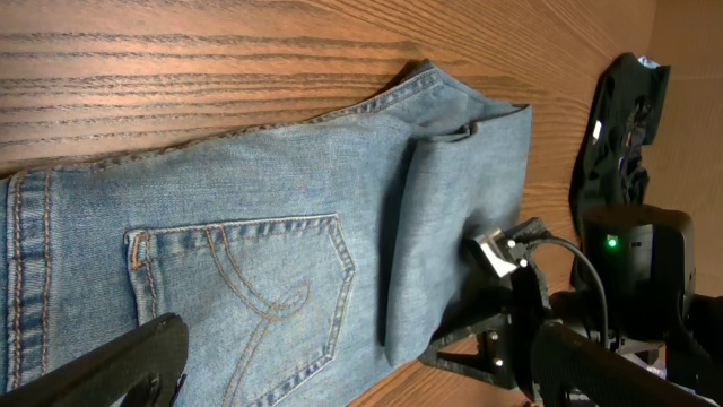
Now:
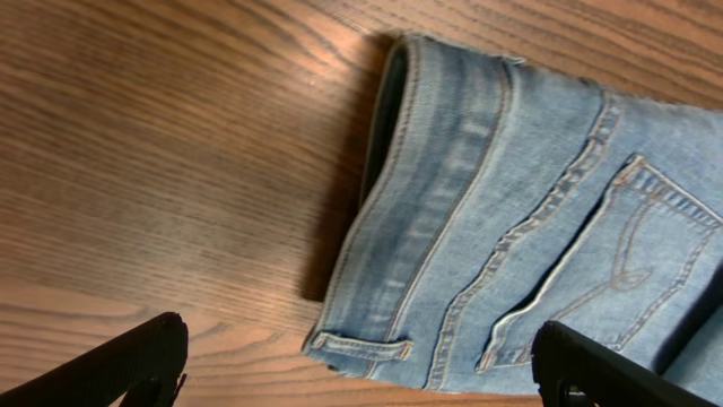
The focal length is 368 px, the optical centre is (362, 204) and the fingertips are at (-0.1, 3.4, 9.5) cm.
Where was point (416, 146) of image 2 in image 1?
out of view
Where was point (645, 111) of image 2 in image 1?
[112, 184]
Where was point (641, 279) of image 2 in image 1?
[304, 294]
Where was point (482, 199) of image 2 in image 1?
out of view
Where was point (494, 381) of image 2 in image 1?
out of view
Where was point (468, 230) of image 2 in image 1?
out of view
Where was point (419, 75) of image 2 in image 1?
out of view
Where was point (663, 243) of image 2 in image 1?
[290, 260]
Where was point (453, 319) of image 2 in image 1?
out of view
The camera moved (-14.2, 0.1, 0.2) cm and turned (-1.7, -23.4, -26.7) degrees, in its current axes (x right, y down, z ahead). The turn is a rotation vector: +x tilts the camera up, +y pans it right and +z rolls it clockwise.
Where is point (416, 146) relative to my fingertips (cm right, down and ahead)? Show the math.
Same point in image 1: out of view, so can't triangulate
Depth ≈ 12.8 cm
Right of the camera = (x − centre x) × depth / focal length = (416 − 362) × 12.8 / 368 = 1.9 cm
Down from the camera = (y − centre y) × depth / focal length = (146 − 204) × 12.8 / 368 = -2.0 cm
Offset = (right, down, depth) − fingertips = (1.9, -2.0, 12.8) − (-0.1, 3.4, 9.5) = (2.0, -5.4, 3.3) cm
Between the fingers? no
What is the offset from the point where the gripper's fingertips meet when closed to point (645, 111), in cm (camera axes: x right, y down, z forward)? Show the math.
Same point in image 1: (112, 184)
Lens distortion: small
Without the rotation = (112, 184) rotated by (1.7, 23.4, 26.7) degrees = (318, 114)
Parallax in x = 318 − 645 = -327 px
Pixels from centre = 318 − 362 = -44 px
Depth = (focal length × move right − pixels from centre × move ahead) / parallax = (368 × (-14.2) − (-44) × 0.2) / (-327) = (-5225.6 − (-8.8)) / (-327) = -5216.8 / (-327) = 16.0 cm
Right of the camera ≈ 12.5 cm
Down from the camera ≈ -4.1 cm
Offset = (right, down, depth) − fingertips = (12.5, -4.1, 16.0) − (-0.1, 3.4, 9.5) = (12.6, -7.5, 6.5) cm
Between the fingers? no
